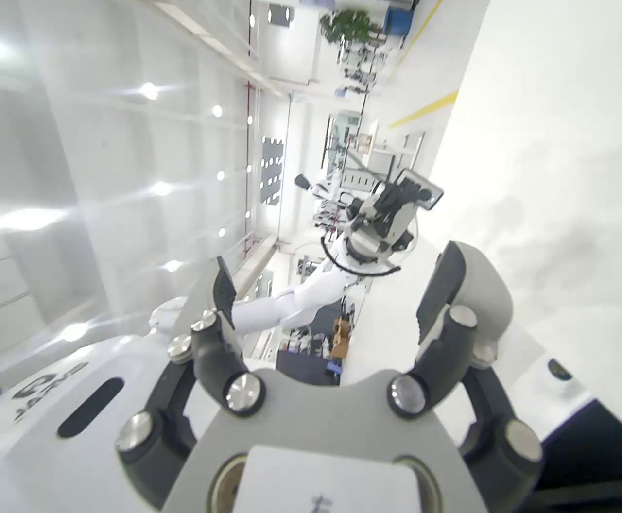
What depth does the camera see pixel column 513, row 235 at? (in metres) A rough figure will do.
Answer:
The camera is 0.3 m from pixel column 513, row 235.
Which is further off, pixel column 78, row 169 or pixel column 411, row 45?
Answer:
The farther one is pixel column 411, row 45.
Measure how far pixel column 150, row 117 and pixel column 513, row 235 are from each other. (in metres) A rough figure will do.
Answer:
roughly 5.7 m
